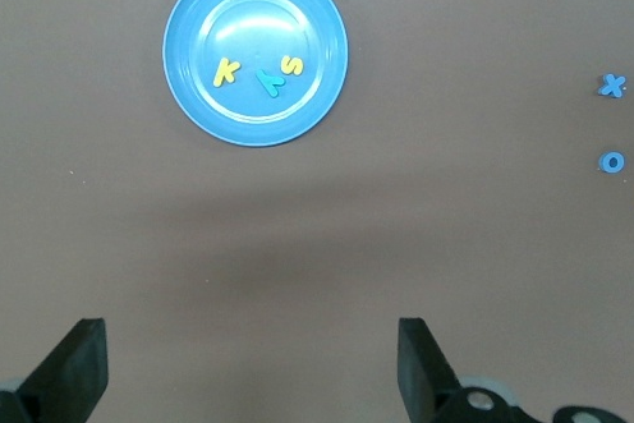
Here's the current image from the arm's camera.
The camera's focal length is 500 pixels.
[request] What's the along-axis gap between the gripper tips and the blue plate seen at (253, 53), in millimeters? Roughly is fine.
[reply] Only counting the approach direction, the blue plate seen at (253, 53) is forward of the fingertip plane by 395 millimeters.
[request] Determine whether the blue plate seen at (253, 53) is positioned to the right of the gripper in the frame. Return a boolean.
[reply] false
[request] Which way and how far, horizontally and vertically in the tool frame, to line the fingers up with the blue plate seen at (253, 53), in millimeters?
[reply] The alignment correction needed for the blue plate seen at (253, 53) in the end effector's frame is 25 millimeters to the left and 127 millimeters up.
